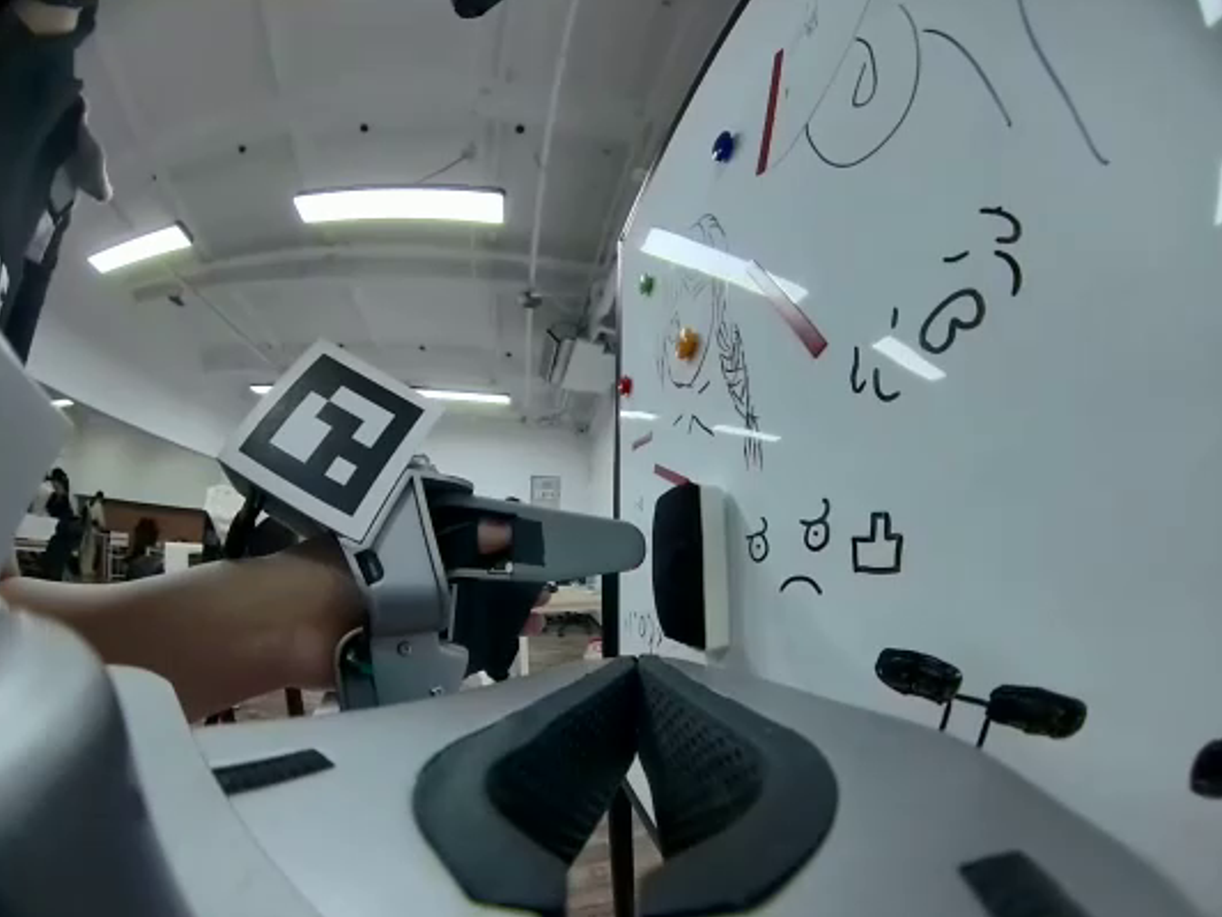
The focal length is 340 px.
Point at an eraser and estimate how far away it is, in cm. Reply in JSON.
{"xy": [681, 568], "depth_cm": 23.2}
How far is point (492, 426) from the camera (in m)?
4.478
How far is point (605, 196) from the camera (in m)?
1.945
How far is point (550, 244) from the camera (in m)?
2.295
